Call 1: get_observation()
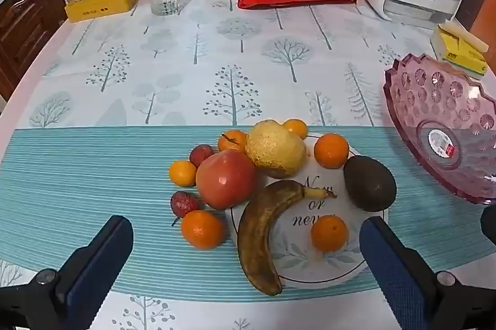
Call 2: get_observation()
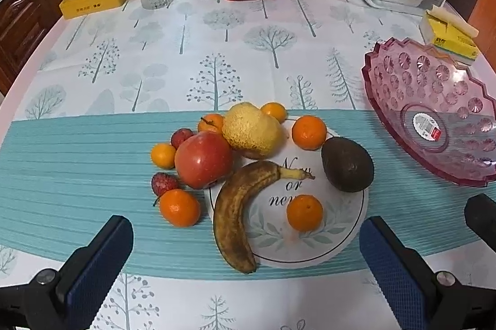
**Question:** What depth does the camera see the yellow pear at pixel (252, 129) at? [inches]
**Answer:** Approx. 11.7 in

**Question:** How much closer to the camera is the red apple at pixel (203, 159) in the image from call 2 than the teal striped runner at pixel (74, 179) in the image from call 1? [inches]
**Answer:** 1.7 in

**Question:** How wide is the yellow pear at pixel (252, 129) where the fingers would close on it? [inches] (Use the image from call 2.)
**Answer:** Approx. 1.9 in

